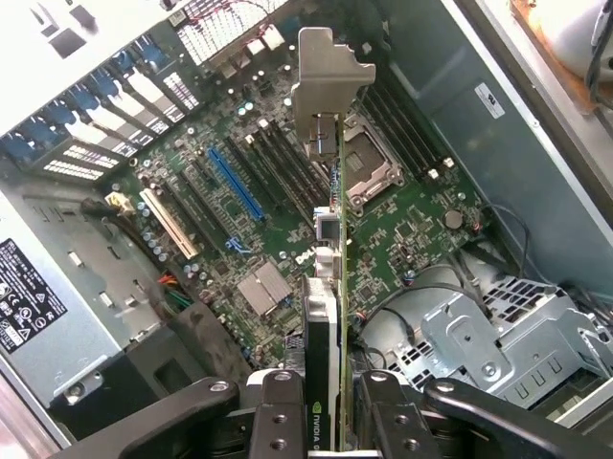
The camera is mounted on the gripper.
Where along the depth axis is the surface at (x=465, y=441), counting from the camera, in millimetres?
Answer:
93 mm
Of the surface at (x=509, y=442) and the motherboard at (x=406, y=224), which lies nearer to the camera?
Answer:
the surface at (x=509, y=442)
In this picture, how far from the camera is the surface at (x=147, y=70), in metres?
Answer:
0.29 m
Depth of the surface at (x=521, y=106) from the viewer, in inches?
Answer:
10 in
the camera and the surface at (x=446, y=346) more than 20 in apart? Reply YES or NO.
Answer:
NO
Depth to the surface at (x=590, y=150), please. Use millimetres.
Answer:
445 mm
